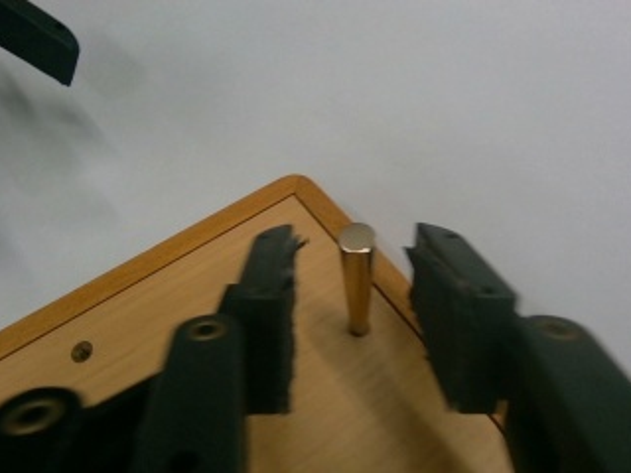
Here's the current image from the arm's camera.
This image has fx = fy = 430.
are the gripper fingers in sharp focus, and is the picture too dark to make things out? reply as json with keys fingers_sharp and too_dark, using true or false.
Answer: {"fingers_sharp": false, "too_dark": false}
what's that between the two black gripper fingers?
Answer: it's a shiny, brass-colored metal peg standing on the wooden board.
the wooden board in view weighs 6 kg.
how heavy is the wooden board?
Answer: the wooden board weighs 6 kg.
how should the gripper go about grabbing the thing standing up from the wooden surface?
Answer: center the jaws around it, close them gently on its sides, and pull straight along its length.
What distance is the brass peg at (355, 276) from the camera at? Measure in m.
Answer: Approx. 0.085 metres.
